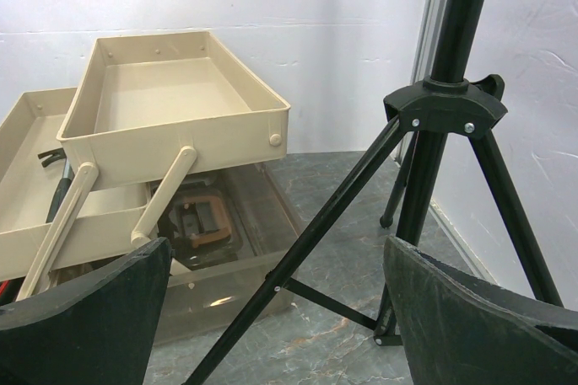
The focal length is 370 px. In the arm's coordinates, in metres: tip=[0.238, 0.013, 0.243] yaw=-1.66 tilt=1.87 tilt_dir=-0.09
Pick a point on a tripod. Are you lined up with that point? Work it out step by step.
Tripod: at (443, 105)
Spot straight below the gripper: below the image
Error right in the image ≈ 0.097 m
Error up in the image ≈ 0.094 m
Image right, in the arm's axes = (cos(yaw), sin(yaw)) = (cos(-1.66), sin(-1.66)) = (-0.089, -0.996)
Image up, in the arm's axes = (-sin(yaw), cos(yaw)) = (0.996, -0.089)
Move = error right * image right + error up * image up = 0.097 * (-0.089, -0.996) + 0.094 * (0.996, -0.089) = (0.085, -0.105) m
Goal = tip + move = (0.238, 0.013) + (0.085, -0.105) = (0.323, -0.092) m
Distance to move = sqrt(0.085^2 + (-0.105)^2) = 0.135 m
Lined up (within 0.02 m)? 0.135 >= 0.02, so no
